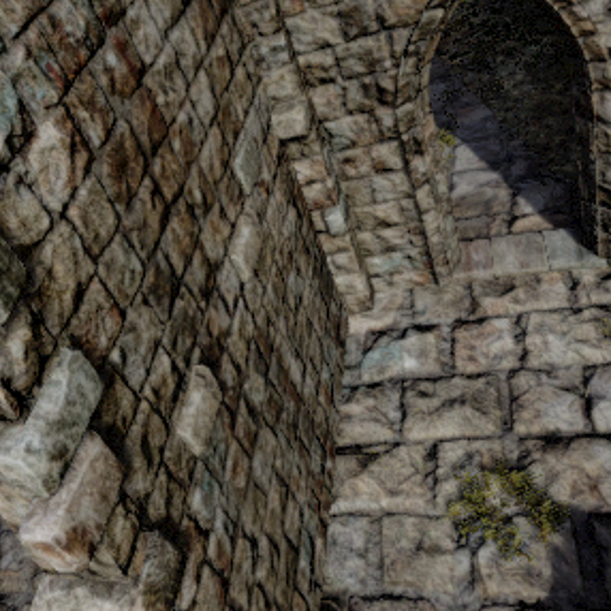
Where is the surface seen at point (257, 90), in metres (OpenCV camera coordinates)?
(-0.50, -2.18, 6.75)

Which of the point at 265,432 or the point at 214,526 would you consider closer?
the point at 214,526

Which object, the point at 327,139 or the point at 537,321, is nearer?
the point at 327,139

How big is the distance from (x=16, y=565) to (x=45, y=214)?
6370 millimetres

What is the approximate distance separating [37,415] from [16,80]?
5.88ft

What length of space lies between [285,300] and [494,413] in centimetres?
266

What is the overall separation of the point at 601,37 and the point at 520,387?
3.73 metres

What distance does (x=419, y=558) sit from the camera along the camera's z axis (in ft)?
22.7

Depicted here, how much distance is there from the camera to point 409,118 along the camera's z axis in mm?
7283

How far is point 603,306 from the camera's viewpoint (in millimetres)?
8155

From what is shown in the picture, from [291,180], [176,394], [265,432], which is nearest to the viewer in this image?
[176,394]

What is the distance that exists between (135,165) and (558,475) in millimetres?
5141

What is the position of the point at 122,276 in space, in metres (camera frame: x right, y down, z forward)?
(-1.18, -0.20, 4.36)

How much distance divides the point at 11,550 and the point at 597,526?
678 cm

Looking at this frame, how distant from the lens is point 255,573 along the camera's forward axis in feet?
18.6

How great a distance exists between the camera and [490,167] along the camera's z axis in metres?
10.6

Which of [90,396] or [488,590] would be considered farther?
[488,590]

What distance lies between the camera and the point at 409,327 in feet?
29.0

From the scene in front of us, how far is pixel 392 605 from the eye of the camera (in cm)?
673

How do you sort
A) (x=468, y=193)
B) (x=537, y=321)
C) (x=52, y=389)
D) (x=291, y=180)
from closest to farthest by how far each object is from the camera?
(x=52, y=389) → (x=291, y=180) → (x=537, y=321) → (x=468, y=193)

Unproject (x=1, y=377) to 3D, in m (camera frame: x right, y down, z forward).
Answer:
(-1.50, 0.34, 3.34)

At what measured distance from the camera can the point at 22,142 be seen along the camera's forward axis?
3580mm

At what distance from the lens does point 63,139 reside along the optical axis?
3876mm
